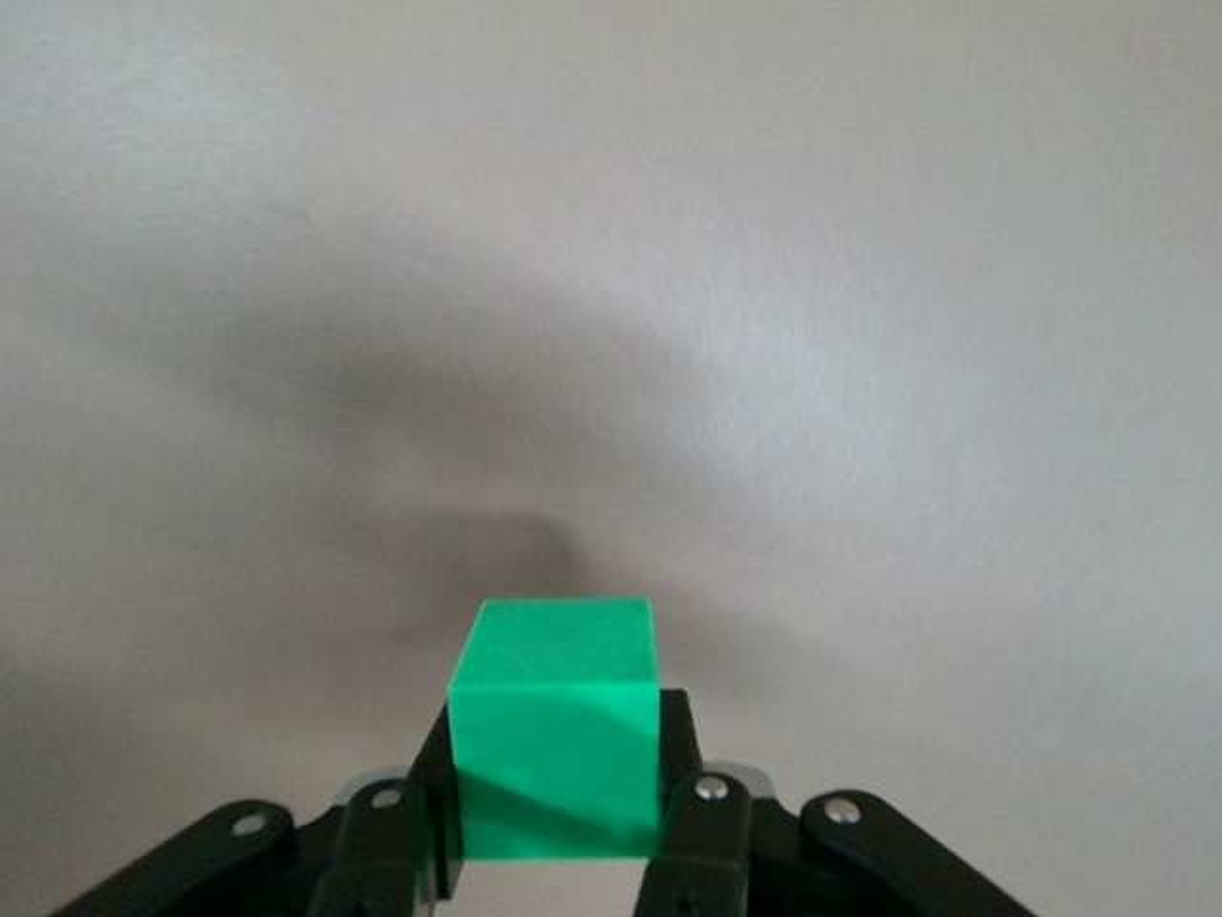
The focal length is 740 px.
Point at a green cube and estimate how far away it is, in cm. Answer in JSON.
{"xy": [556, 734], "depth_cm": 12.0}
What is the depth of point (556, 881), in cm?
22.6
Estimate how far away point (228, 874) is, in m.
0.099
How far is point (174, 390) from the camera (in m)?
0.207
